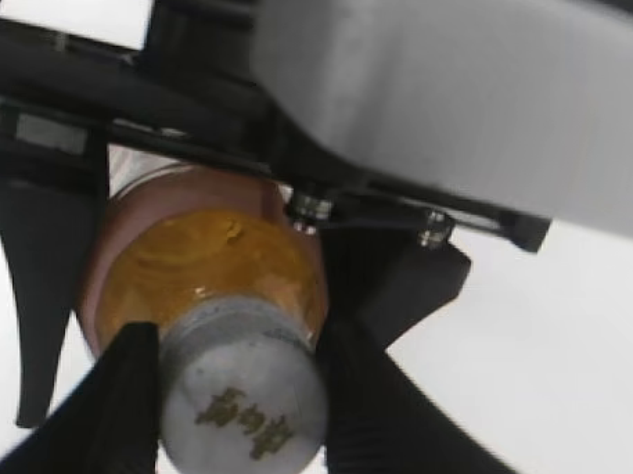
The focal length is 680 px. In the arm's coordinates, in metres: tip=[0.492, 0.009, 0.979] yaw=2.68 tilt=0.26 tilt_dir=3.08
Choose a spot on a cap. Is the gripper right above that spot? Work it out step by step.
Cap: pixel (243, 408)
Spot straight below the gripper: (246, 379)
Error right in the picture ≈ -0.004 m
Error up in the picture ≈ 0.004 m
Picture right, in the arm's axes = (cos(yaw), sin(yaw)) = (cos(2.68), sin(2.68)) = (-0.895, 0.445)
Picture up, in the arm's axes = (-sin(yaw), cos(yaw)) = (-0.445, -0.895)
Move = error right × picture right + error up × picture up = -0.004 × (-0.895, 0.445) + 0.004 × (-0.445, -0.895) = (0.002, -0.005) m
New position = tip + move = (0.492, 0.009) + (0.002, -0.005) = (0.494, 0.004) m
Length of the move = √(0.002² + (-0.005)²) = 0.005 m
Lined up (within 0.02 m)? 0.005 < 0.02, so yes
